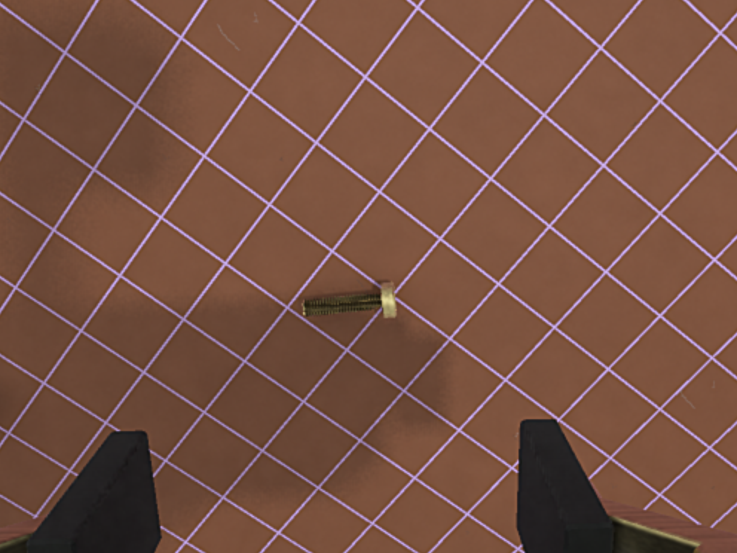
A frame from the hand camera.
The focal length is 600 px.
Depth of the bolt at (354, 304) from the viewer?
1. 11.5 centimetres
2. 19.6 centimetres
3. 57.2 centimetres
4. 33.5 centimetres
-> 2. 19.6 centimetres
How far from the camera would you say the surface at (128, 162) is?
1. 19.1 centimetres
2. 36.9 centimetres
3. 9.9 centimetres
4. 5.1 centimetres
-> 1. 19.1 centimetres
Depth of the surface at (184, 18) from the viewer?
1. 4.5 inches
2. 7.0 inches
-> 2. 7.0 inches
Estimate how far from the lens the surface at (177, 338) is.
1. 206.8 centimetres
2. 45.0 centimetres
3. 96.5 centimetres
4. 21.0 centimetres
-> 4. 21.0 centimetres
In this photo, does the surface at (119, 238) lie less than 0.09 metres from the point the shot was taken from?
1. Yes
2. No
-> 2. No
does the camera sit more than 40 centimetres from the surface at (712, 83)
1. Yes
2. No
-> 2. No
